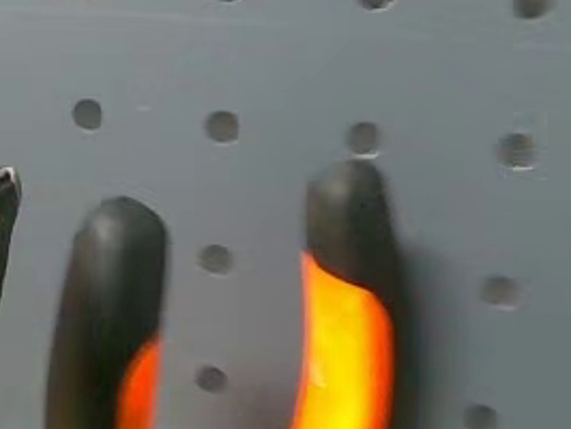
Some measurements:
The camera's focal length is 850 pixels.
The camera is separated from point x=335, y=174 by 13.8 cm.
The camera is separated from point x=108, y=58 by 14.6 cm.
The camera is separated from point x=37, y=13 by 14.6 cm.
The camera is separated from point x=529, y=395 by 15.2 cm.
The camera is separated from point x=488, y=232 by 14.5 cm.
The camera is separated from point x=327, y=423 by 14.0 cm.
